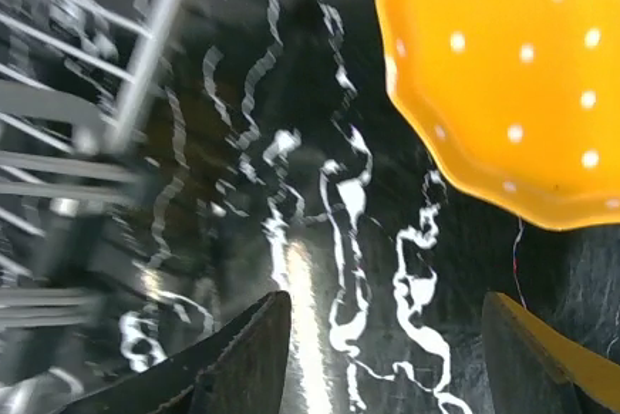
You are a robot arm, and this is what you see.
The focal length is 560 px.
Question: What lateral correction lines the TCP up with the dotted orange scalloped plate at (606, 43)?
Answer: Right 103 millimeters.

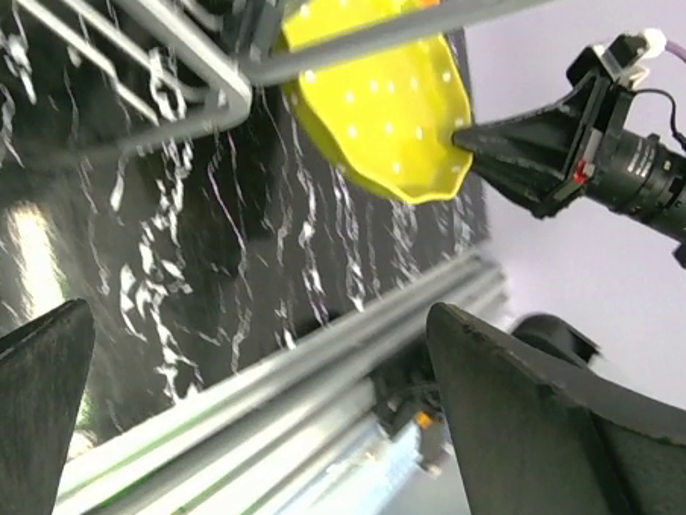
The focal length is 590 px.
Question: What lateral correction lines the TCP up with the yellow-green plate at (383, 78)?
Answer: Right 78 millimeters.

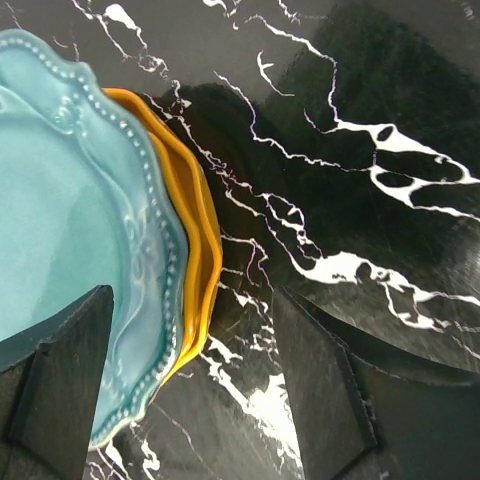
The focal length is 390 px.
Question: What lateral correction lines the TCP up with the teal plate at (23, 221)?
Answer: Left 87 millimeters.

